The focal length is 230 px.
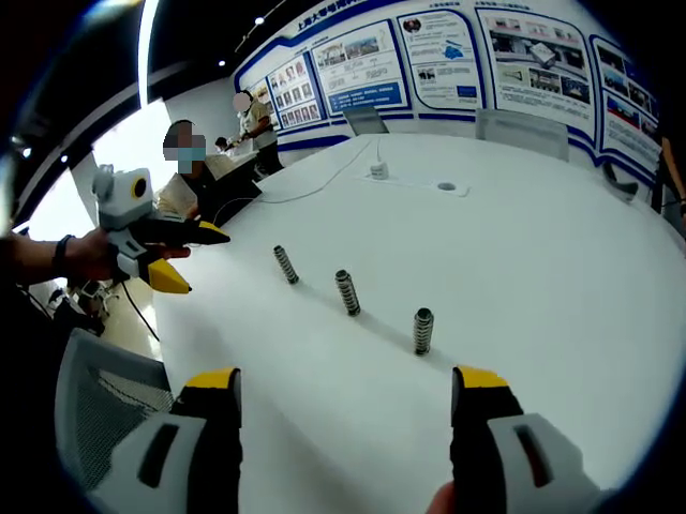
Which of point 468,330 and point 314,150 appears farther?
point 314,150

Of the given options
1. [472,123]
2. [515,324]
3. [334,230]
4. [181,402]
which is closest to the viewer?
[181,402]

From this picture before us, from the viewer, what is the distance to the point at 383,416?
15.4 centimetres

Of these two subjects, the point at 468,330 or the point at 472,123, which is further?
the point at 472,123

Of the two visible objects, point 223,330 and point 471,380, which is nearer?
point 471,380

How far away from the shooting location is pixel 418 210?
376mm

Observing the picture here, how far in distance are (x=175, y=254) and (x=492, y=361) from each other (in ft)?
1.199

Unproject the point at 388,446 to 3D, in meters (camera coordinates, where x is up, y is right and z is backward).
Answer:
(-0.142, 0.032, -0.133)

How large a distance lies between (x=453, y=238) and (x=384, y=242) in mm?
104

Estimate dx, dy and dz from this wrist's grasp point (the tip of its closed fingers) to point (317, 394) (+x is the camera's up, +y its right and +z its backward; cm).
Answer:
(-5.7, -3.1, -5.5)

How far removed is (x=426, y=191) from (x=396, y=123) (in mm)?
2093

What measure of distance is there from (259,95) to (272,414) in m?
4.397

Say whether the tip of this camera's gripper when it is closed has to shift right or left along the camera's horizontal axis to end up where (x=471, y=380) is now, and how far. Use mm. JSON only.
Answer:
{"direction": "right", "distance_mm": 53}

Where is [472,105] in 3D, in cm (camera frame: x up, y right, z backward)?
(138.2, 107.7, -136.1)

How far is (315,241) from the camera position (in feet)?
1.214

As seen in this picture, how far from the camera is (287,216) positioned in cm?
47.4

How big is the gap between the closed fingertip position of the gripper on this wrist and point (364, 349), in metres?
0.086

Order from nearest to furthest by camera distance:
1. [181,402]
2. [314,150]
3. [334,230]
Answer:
[181,402]
[334,230]
[314,150]

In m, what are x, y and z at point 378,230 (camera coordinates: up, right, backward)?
(0.055, 0.050, -0.354)

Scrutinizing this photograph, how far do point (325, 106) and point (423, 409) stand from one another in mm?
3117

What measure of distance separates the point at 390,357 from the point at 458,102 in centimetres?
217.1

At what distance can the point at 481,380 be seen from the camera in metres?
0.082

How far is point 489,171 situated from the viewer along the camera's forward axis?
46.1 cm

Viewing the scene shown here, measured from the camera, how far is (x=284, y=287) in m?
0.301

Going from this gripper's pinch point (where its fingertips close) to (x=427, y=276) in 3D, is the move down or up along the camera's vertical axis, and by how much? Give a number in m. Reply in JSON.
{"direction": "up", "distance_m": 0.048}

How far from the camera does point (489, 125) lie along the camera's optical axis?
668 mm

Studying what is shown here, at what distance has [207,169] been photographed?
81.3cm
